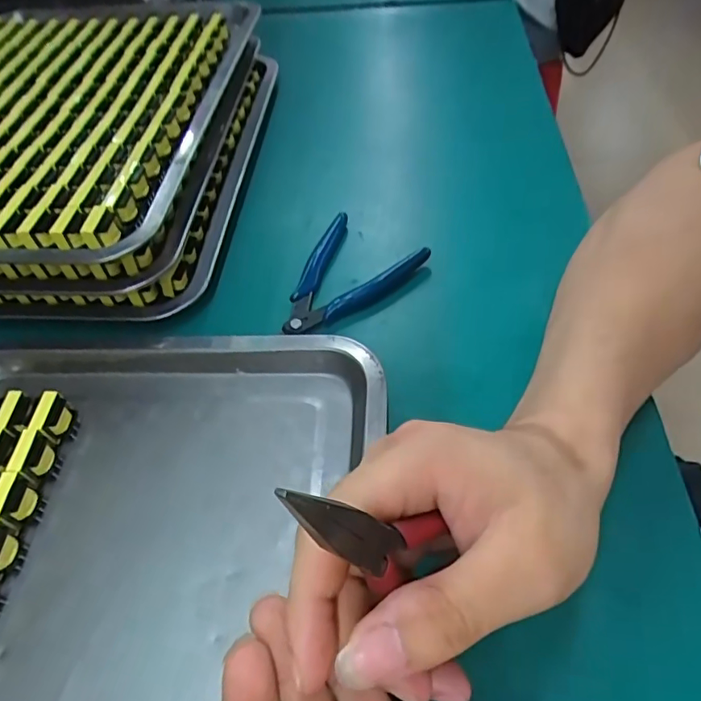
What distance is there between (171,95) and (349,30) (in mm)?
367

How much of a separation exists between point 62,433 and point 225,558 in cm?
12.5

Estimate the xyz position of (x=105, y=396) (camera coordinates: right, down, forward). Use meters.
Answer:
(-0.151, 0.028, 0.323)

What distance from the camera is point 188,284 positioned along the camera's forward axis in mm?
369

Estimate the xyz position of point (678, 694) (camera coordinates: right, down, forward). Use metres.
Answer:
(0.131, 0.138, 0.210)

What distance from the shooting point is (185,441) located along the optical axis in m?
0.297

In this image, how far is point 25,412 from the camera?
0.969 feet

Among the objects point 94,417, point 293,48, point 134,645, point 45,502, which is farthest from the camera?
point 293,48

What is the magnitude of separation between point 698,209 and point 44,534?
15.33 inches

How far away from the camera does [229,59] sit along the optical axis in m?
0.477

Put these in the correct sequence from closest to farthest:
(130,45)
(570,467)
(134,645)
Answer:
(570,467) → (134,645) → (130,45)

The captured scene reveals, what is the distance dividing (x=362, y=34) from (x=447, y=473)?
67.4 cm

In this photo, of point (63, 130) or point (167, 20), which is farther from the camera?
point (167, 20)

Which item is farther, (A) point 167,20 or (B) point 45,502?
(A) point 167,20

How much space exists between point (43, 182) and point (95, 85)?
137 millimetres

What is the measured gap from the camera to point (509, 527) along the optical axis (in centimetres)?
16.0

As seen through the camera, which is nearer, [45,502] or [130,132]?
[45,502]

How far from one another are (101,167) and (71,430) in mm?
176

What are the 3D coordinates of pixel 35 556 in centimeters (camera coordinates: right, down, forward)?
(-16.1, 10.5, 26.7)

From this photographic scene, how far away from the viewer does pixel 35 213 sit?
324mm

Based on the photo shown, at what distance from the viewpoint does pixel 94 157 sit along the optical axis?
364 millimetres

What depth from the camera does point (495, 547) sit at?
0.158 meters

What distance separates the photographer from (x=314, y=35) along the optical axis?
0.710m
